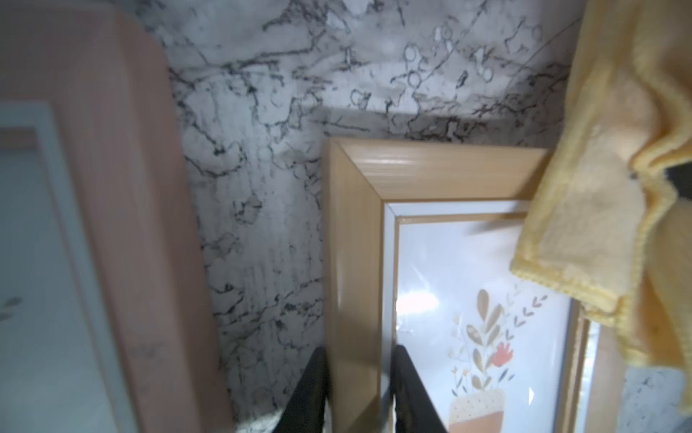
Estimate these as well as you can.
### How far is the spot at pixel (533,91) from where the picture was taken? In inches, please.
3.9 in

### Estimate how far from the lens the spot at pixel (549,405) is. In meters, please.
0.128 m

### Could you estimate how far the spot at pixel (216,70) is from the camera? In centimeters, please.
7.1 cm

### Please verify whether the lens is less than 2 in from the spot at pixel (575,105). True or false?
false

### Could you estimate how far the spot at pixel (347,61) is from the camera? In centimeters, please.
8.0 cm

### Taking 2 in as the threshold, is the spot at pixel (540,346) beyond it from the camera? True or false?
true

